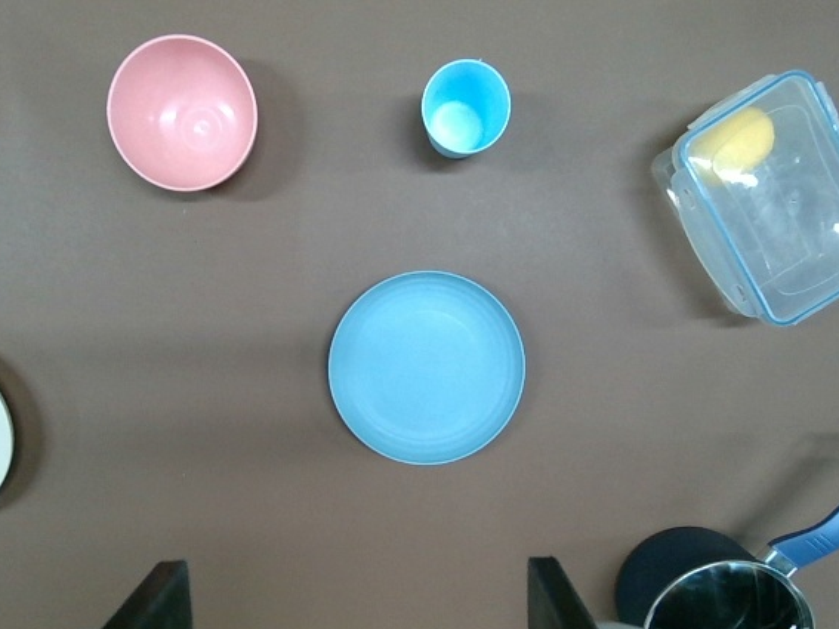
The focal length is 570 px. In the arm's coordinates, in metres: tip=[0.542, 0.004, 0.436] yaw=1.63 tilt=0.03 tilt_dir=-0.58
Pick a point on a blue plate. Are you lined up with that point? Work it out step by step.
Blue plate: pixel (426, 354)
Spot straight below the gripper: (392, 355)
Error right in the picture ≈ 0.036 m
Error up in the picture ≈ 0.001 m
Picture right, in the arm's axes = (cos(yaw), sin(yaw)) = (cos(1.63), sin(1.63)) = (-0.059, 0.998)
Picture up, in the arm's axes = (-sin(yaw), cos(yaw)) = (-0.998, -0.059)
Move = error right × picture right + error up × picture up = 0.036 × (-0.059, 0.998) + 0.001 × (-0.998, -0.059) = (-0.003, 0.036) m
Goal = tip + move = (0.542, 0.004) + (-0.003, 0.036) = (0.539, 0.040) m
Distance to move = √((-0.003)² + 0.036²) = 0.036 m
Lined up (within 0.02 m)? 0.036 ≥ 0.02, so no
